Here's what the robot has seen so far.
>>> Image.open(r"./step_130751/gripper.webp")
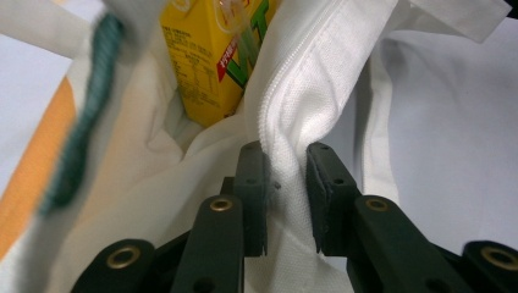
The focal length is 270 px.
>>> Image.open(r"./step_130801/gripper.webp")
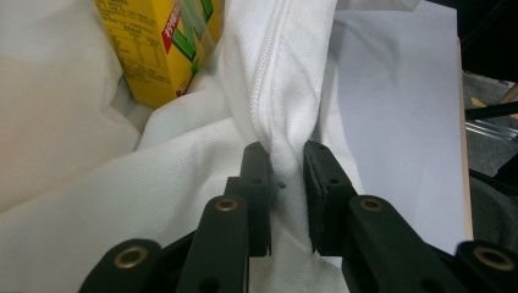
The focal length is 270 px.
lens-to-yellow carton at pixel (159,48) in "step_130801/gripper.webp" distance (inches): 5.7
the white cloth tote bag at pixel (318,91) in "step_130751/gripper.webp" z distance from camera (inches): 3.7
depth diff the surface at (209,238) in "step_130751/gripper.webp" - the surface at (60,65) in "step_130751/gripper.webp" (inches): -7.7
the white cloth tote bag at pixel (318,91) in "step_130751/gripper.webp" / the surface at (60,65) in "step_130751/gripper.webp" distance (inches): 10.7
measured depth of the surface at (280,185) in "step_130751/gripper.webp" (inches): 3.5
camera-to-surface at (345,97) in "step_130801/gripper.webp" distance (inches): 8.9
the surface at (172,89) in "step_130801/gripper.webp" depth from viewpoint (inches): 6.5
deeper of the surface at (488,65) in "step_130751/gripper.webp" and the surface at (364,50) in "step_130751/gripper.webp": surface at (488,65) in "step_130751/gripper.webp"
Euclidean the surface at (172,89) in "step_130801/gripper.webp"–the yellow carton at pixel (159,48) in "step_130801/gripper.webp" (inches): 1.1
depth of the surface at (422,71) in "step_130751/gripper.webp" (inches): 10.0
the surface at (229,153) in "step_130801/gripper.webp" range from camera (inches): 5.3
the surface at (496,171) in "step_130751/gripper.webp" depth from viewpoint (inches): 7.7
